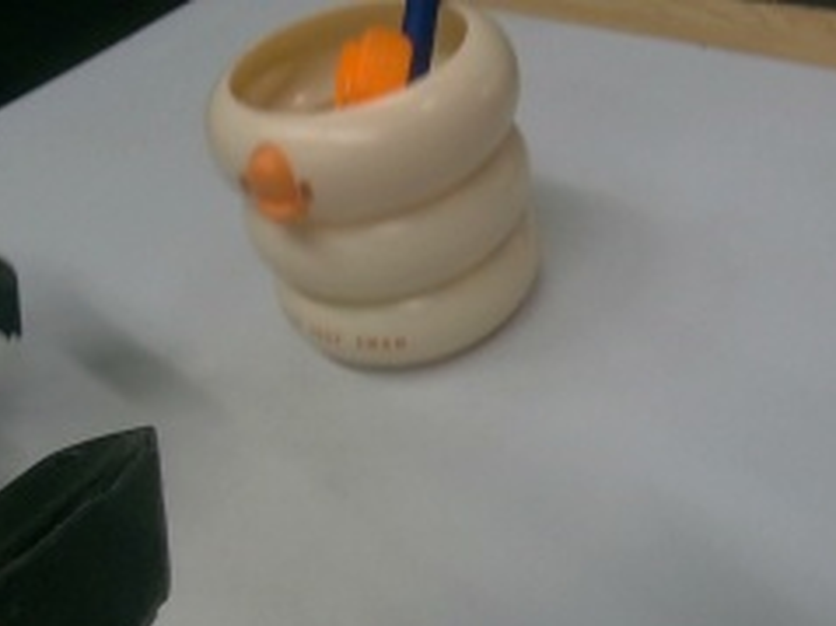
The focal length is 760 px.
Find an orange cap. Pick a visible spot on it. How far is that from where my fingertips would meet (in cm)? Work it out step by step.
Where the fingertips would meet: at (499, 463), depth ≈ 11.2 cm
Orange cap: at (376, 54), depth ≈ 21.6 cm
Forward = object depth - fingertip depth = 21.6 - 11.2 = 10.4 cm
Right of the fingertips ≈ -2.7 cm
Down from the fingertips ≈ -11.1 cm
Distance = sqrt(forward^2 + right^2 + down^2) = sqrt(10.4^2 + (-2.7)^2 + (-11.1)^2) = 15.4 cm
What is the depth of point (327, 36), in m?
0.27
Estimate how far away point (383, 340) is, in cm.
26.2
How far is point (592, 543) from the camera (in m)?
0.22
